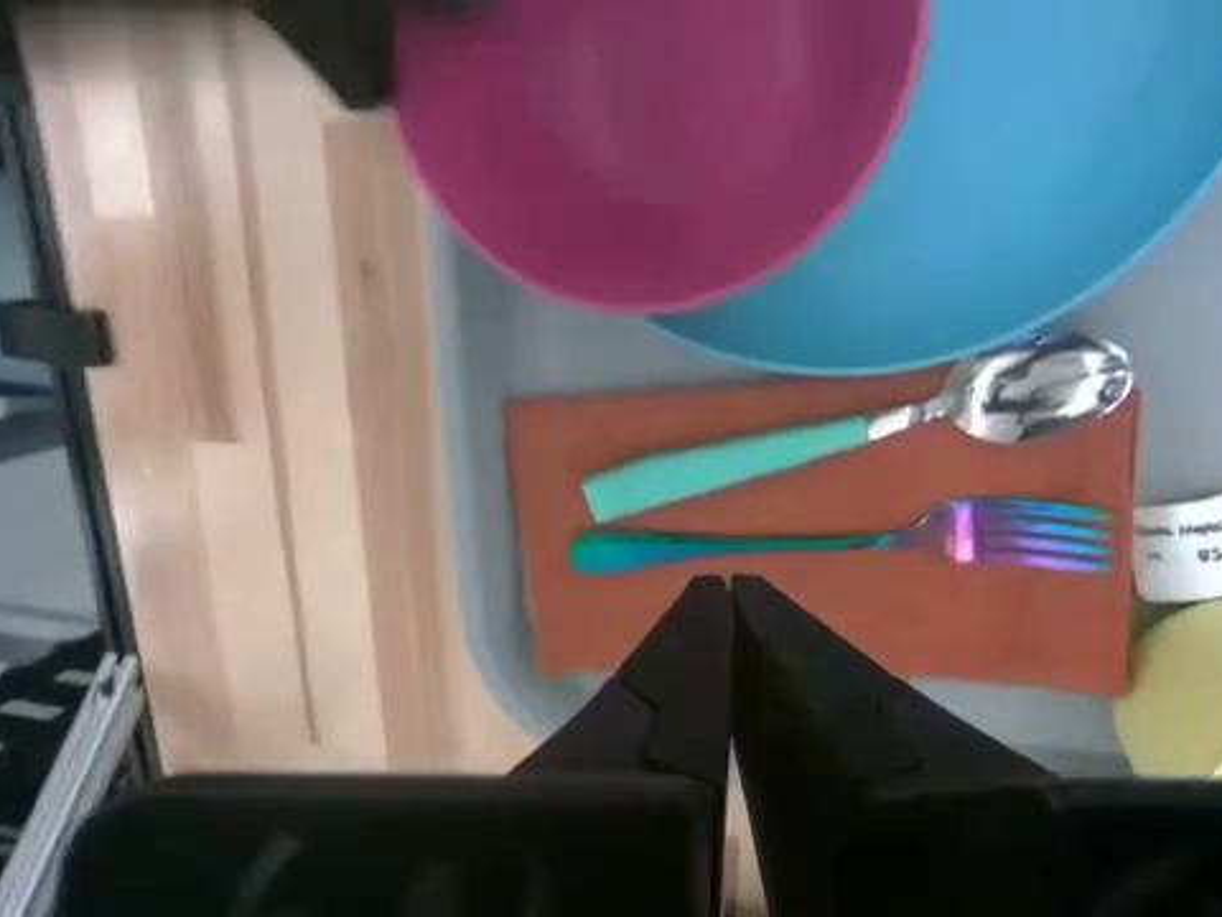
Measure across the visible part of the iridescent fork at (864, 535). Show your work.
Actual size ≈ 19.6 cm
Edge pixels: (579, 537), (1108, 534)
Size in the image = √((1108 − 579)² + (537 − 534)²) = 529 px
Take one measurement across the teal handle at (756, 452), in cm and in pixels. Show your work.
Actual size ≈ 11.1 cm
Edge pixels: (586, 501), (868, 421)
Size in the image = √((868 − 586)² + (501 − 421)²) = 293 px
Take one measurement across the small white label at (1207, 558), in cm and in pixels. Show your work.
Actual size ≈ 3.6 cm
Edge pixels: (1197, 500), (1214, 597)
Size in the image = √((1214 − 1197)² + (597 − 500)²) = 98 px
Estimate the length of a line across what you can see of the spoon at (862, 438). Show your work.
Actual size ≈ 19.5 cm
Edge pixels: (593, 515), (1129, 362)
Size in the image = √((1129 − 593)² + (515 − 362)²) = 557 px
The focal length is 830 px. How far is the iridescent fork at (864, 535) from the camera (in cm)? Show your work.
Depth = focal length × actual size ÷ size in the image = 830 × 19.6 ÷ 529 = 30.8 cm
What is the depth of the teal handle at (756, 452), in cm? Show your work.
Depth = focal length × actual size ÷ size in the image = 830 × 11.1 ÷ 293 = 31.4 cm
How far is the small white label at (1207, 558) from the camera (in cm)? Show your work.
Depth = focal length × actual size ÷ size in the image = 830 × 3.6 ÷ 98 = 30.5 cm
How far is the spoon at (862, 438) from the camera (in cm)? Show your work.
Depth = focal length × actual size ÷ size in the image = 830 × 19.5 ÷ 557 = 29.1 cm
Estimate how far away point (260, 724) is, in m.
0.426
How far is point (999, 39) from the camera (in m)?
0.263
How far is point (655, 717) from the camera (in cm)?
6.7
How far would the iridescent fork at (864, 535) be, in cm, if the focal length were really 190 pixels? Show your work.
Depth = focal length × actual size ÷ size in the image = 190 × 19.6 ÷ 529 = 7.0 cm
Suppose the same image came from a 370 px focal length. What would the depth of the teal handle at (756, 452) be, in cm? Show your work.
Depth = focal length × actual size ÷ size in the image = 370 × 11.1 ÷ 293 = 14.0 cm
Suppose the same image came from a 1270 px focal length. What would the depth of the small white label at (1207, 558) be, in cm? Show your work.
Depth = focal length × actual size ÷ size in the image = 1270 × 3.6 ÷ 98 = 46.7 cm
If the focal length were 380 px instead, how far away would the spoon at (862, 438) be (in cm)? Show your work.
Depth = focal length × actual size ÷ size in the image = 380 × 19.5 ÷ 557 = 13.3 cm
